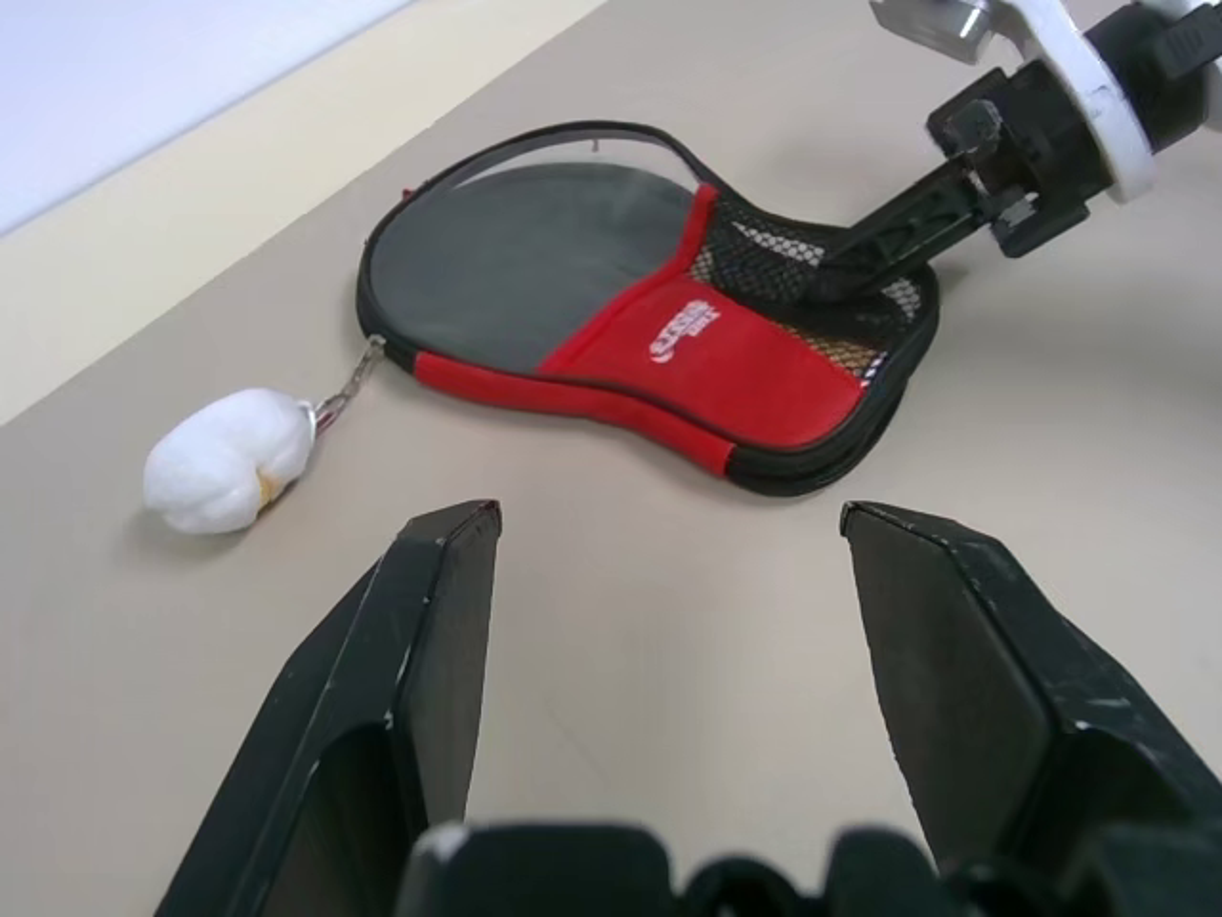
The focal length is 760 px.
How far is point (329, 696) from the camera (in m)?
0.061
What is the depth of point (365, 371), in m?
0.309
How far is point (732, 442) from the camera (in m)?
0.255
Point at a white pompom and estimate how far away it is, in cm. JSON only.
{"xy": [239, 449], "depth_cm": 24.4}
